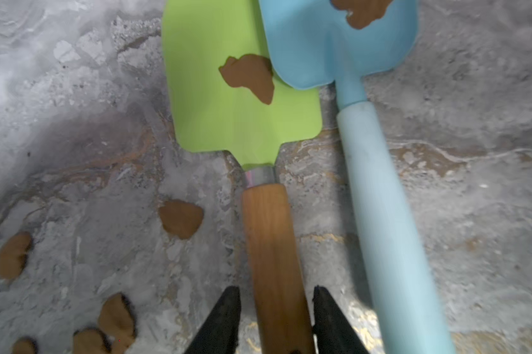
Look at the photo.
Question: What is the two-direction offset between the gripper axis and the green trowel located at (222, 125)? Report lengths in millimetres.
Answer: left by 28mm; up by 63mm

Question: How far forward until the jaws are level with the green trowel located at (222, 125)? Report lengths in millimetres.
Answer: roughly 45mm

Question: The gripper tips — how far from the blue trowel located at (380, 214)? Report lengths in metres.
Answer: roughly 0.057m

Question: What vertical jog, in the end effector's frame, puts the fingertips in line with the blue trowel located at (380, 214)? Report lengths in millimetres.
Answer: up by 36mm

